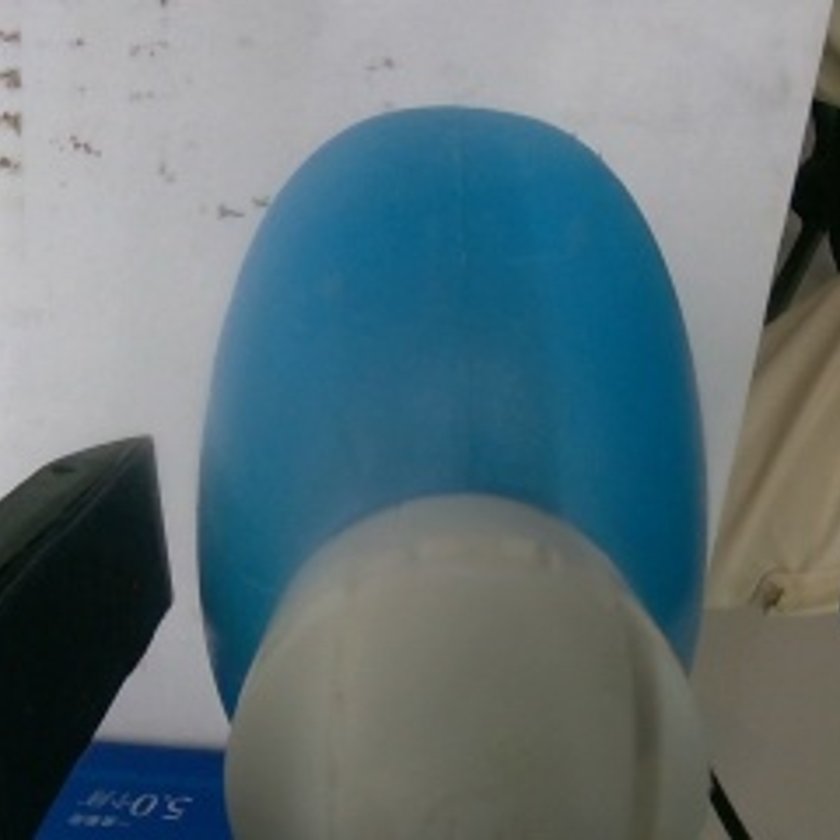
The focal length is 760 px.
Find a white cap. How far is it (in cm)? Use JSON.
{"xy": [404, 684], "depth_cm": 4.0}
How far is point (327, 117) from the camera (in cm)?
21.5
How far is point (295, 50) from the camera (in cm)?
21.0
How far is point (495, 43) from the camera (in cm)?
21.0
